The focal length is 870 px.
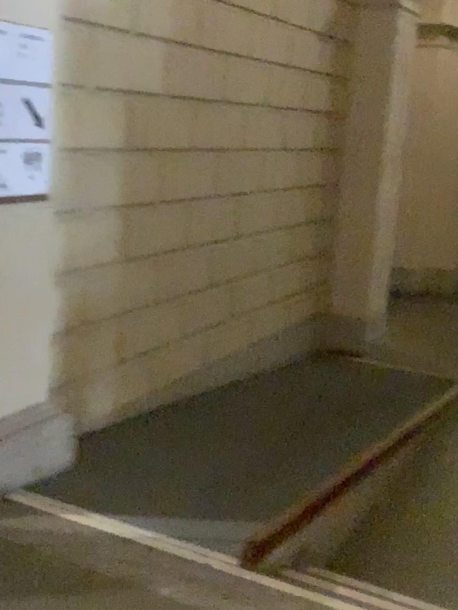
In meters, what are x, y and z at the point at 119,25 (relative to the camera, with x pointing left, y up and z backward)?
(0.53, 1.34, -4.13)

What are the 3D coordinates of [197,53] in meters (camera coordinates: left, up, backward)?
(0.18, 1.40, -4.81)

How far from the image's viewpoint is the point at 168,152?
186 inches

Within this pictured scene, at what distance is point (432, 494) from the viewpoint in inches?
186

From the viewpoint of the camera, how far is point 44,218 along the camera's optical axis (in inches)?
143

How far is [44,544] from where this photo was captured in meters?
3.09

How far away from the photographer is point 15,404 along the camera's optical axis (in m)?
3.61

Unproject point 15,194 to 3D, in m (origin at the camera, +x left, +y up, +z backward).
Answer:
(0.84, 0.43, -3.38)

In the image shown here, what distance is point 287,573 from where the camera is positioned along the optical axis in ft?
10.2

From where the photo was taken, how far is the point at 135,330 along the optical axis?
4.67 metres

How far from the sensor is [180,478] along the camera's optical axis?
3.86 m

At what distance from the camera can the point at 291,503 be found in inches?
147
